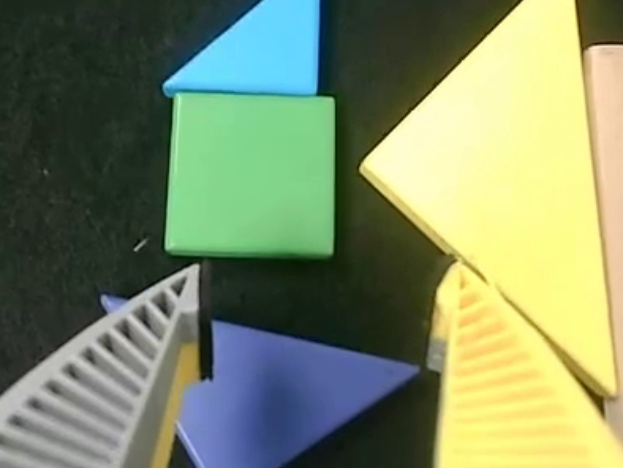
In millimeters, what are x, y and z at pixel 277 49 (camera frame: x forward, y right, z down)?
(158, -7, -41)

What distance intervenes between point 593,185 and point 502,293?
0.032 metres

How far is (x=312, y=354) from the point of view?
0.149 metres

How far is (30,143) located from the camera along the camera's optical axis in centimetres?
16.3

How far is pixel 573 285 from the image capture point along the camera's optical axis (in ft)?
0.515

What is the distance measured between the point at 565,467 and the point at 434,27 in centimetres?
11.3

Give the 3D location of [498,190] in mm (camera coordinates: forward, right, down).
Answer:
(158, 40, -9)

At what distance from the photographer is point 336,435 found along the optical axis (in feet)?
0.517

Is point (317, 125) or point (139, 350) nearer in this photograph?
point (139, 350)

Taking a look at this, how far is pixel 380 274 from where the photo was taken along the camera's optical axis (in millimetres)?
164

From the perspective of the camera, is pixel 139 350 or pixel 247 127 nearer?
pixel 139 350

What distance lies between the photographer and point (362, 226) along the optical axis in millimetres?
165

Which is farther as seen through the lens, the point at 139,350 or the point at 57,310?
the point at 57,310

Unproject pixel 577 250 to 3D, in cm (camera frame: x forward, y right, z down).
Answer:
(15.8, 5.5, 0.3)

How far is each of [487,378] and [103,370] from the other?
0.056 metres

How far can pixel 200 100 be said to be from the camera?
6.03 inches

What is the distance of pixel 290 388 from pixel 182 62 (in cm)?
8.0

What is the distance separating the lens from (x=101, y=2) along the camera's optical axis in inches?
6.69

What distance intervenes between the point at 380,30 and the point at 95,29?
0.069 m

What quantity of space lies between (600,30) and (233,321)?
0.111 metres

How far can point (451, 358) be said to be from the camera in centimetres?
11.7
